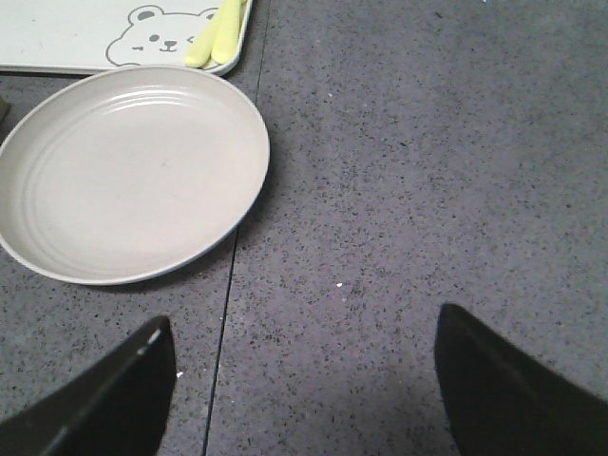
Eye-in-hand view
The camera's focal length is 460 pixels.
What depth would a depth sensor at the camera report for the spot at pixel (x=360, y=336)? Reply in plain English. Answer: The spot at pixel (x=360, y=336) sits about 278mm away.
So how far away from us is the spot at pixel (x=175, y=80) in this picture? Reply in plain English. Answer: It's roughly 390mm from the lens.
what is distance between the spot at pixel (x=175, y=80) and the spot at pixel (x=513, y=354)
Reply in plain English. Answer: Roughly 365mm.
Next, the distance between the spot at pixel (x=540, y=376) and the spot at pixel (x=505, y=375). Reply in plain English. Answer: About 6mm apart.
